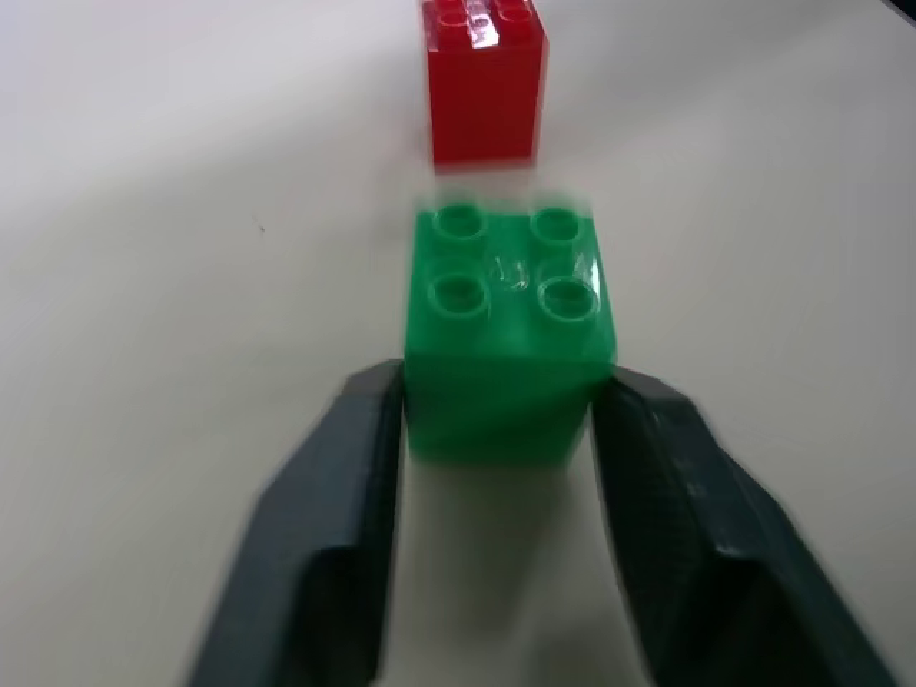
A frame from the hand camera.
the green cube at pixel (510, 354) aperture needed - 1.3 in
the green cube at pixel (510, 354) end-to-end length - 1.8 in
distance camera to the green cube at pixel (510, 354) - 3.4 in
